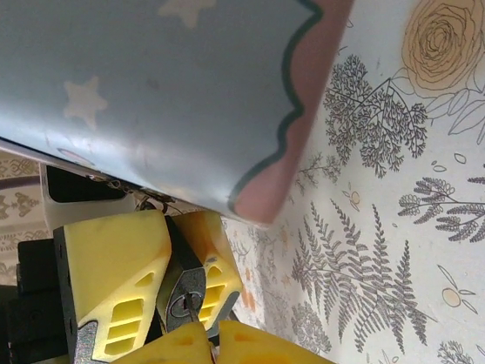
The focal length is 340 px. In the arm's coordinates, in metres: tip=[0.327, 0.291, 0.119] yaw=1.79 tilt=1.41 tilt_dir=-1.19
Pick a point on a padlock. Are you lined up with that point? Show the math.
Padlock: at (186, 294)
Where the gripper would land if lowered straight down: right of the image
Error right in the image ≈ -0.017 m
Error up in the image ≈ 0.000 m
Image right, in the arm's axes = (cos(yaw), sin(yaw)) = (cos(1.79), sin(1.79)) = (-0.217, 0.976)
Image up, in the arm's axes = (-sin(yaw), cos(yaw)) = (-0.976, -0.217)
Move = error right × image right + error up × image up = -0.017 × (-0.217, 0.976) + 0.000 × (-0.976, -0.217) = (0.004, -0.017) m
Goal = tip + move = (0.327, 0.291) + (0.004, -0.017) = (0.331, 0.274) m
Length of the move = √(0.004² + (-0.017)²) = 0.017 m
Lined up (within 0.02 m)? 0.017 < 0.02, so yes
